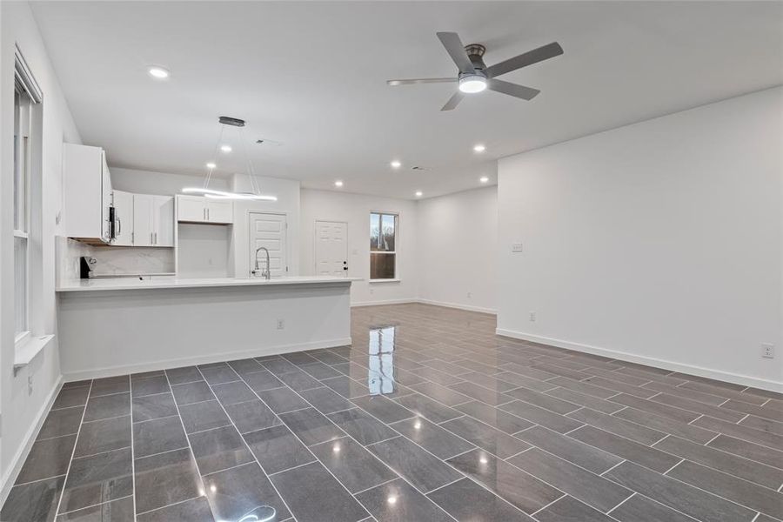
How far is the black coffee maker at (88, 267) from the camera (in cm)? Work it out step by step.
Endpoints: (87, 256), (87, 278)
Physical size: about 33.2 cm
Size in pixels = 278 - 256 = 22 px
Focal length: about 380 px
Depth = focal length * physical size / size in pixels = 380 * 33.2 / 22 = 573.5 cm
